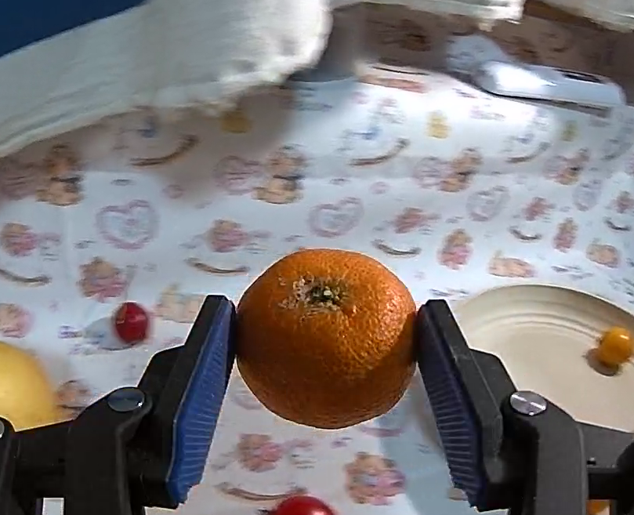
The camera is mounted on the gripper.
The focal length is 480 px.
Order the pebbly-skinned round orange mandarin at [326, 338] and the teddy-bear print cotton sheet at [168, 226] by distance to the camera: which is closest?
pebbly-skinned round orange mandarin
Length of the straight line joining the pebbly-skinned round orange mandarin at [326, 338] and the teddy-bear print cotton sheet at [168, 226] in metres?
0.196
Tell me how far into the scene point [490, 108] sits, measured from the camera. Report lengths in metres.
0.311
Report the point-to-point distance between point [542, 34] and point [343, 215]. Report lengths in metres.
0.320
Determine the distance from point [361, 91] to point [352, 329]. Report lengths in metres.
0.213
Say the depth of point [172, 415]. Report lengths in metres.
0.078
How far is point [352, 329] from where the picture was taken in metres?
0.111
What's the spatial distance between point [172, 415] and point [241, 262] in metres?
0.234
